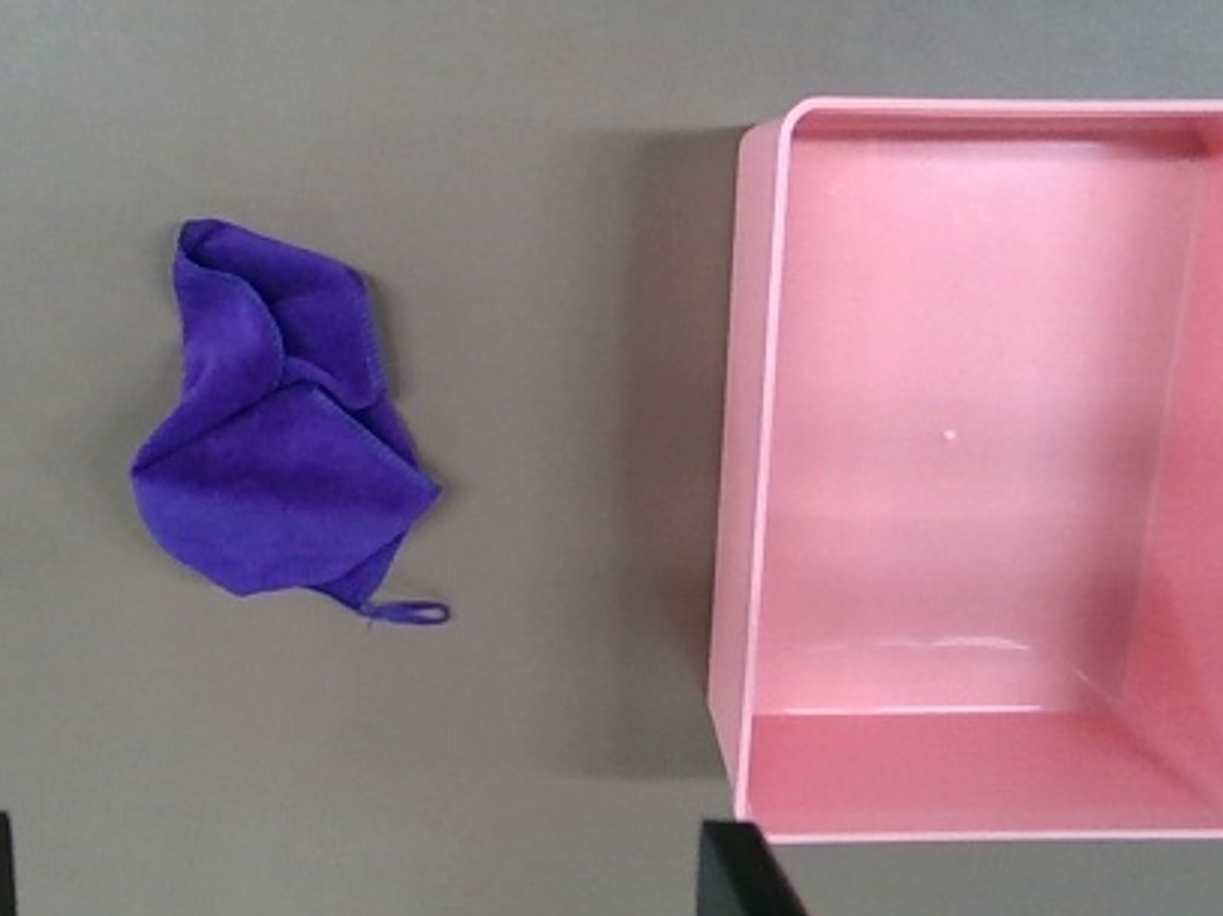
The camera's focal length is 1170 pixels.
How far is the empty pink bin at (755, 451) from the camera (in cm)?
52.1
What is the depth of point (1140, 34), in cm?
52.8
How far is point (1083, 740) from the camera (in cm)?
58.4
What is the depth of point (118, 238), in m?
0.550
